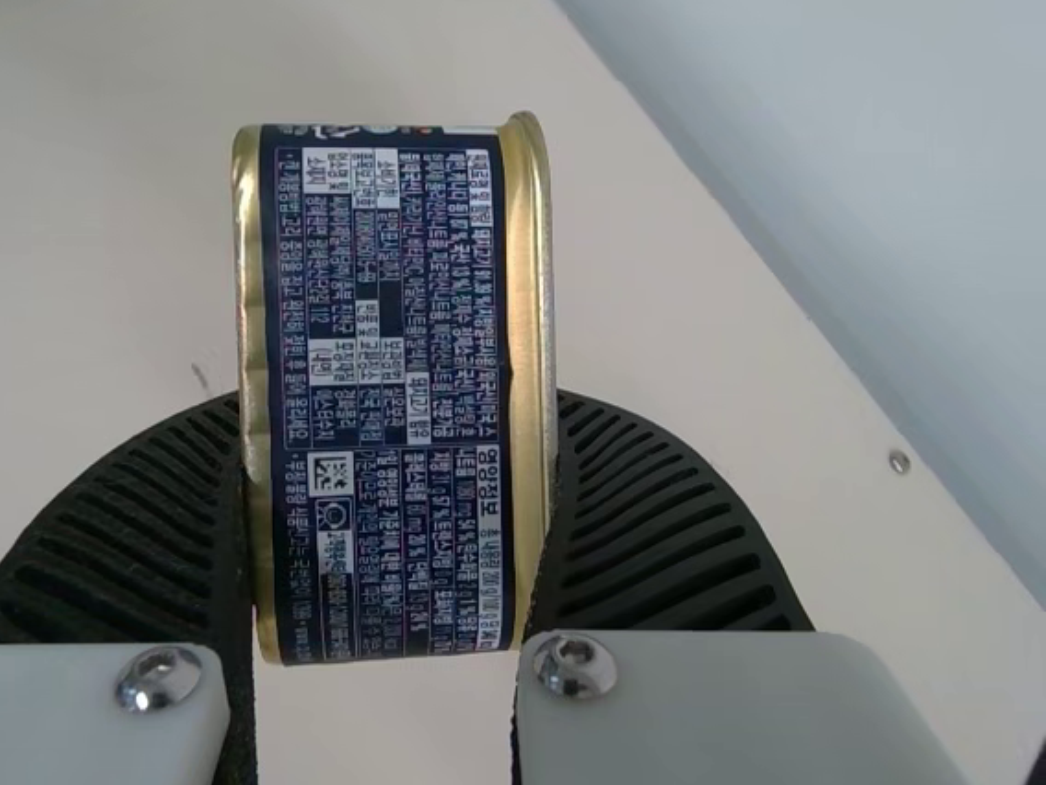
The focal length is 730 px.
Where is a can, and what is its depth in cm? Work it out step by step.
Position in the image: (396, 336)
Edges: (388, 127), (407, 655)
Apparent size = √((407 - 388)² + (655 - 127)²) = 528 px
Actual size ≈ 7.7 cm
Distance = focal length × actual size / apparent size = 730 × 7.7 / 528 = 10.6 cm
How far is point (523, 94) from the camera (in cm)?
42.1
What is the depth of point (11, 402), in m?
0.268
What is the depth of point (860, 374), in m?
0.479
